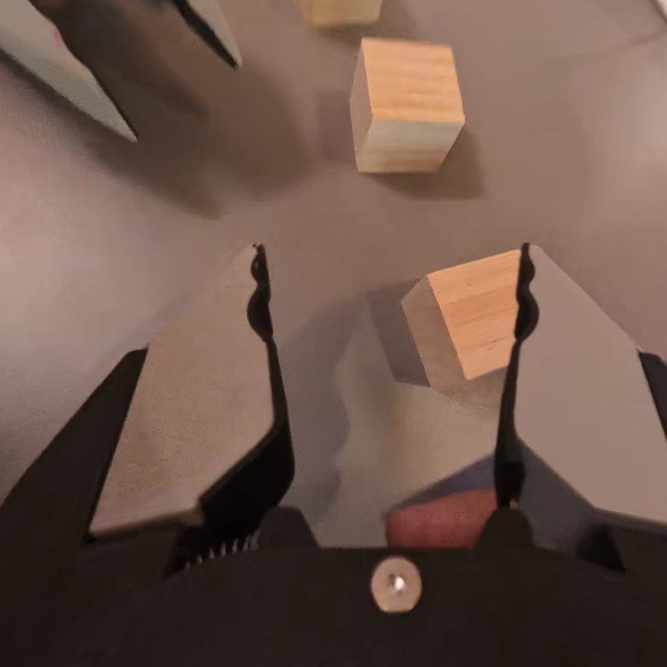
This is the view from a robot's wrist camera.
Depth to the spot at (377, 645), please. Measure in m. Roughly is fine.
roughly 0.05m

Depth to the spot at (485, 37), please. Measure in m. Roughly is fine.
roughly 0.28m

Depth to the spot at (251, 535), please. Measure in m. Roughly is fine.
roughly 0.08m

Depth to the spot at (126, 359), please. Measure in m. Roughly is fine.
roughly 0.09m

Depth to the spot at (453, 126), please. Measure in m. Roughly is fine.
roughly 0.21m

